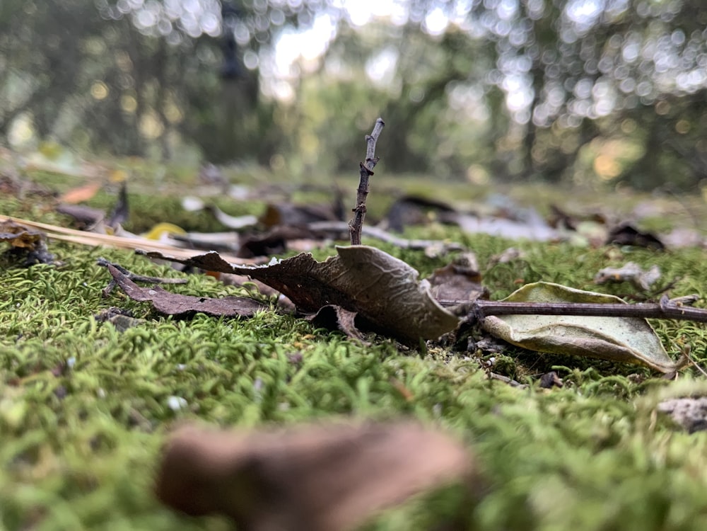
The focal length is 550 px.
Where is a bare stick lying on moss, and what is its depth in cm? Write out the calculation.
Location: (364, 183)
Edges: (353, 244), (378, 118)
Apparent span = √((378 - 353)² + (244 - 118)²) = 128 px
Actual span ≈ 2.1 cm
Depth = focal length · actual span / apparent span = 550 · 2.1 / 128 = 9.0 cm
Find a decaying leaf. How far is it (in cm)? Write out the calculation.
Location: (348, 287)
Edges: (145, 253), (457, 319)
Apparent span = √((457 - 145)² + (319 - 253)²) = 319 px
Actual span ≈ 4.8 cm
Depth = focal length · actual span / apparent span = 550 · 4.8 / 319 = 8.3 cm
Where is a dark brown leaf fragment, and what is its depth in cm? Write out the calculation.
Location: (185, 301)
Edges: (116, 282), (266, 308)
Apparent span = √((266 - 116)² + (308 - 282)²) = 152 px
Actual span ≈ 2.6 cm
Depth = focal length · actual span / apparent span = 550 · 2.6 / 152 = 9.4 cm
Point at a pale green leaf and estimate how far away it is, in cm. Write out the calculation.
Location: (580, 328)
Edges: (486, 317), (676, 365)
Apparent span = √((676 - 486)² + (365 - 317)²) = 196 px
Actual span ≈ 3.1 cm
Depth = focal length · actual span / apparent span = 550 · 3.1 / 196 = 8.7 cm
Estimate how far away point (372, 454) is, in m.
0.048
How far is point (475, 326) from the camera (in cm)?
9.5
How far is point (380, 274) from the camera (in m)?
0.082
